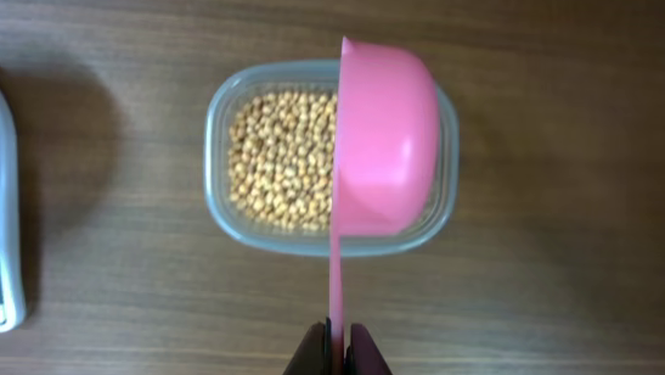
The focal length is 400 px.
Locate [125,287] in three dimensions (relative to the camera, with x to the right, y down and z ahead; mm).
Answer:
(-168, 82, 319)

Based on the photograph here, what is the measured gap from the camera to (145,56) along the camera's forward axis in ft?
1.030

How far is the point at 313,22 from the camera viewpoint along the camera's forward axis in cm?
31.7

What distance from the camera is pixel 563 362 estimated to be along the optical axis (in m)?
0.333

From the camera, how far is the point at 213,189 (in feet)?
0.814

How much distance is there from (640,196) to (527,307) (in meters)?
0.136

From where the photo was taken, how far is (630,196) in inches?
12.99

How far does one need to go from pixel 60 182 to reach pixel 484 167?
13.51 inches

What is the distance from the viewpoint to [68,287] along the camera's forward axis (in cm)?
31.8

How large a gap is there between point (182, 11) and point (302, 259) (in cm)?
21.9

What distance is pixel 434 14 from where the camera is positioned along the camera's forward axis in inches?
12.61

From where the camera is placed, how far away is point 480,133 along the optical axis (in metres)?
0.324

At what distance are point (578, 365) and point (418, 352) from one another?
14.2 centimetres

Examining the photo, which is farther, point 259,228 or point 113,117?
point 113,117

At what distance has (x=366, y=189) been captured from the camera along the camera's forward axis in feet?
0.378

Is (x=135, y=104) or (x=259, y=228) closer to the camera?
(x=259, y=228)

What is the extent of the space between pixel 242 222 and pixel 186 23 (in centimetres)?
17.2

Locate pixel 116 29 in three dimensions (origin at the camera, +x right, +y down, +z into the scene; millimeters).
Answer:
(-170, -123, 313)

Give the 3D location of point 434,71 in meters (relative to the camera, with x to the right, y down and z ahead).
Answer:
(0.083, -0.094, 0.322)

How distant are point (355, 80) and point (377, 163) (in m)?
0.026

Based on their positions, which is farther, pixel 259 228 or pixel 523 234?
pixel 523 234
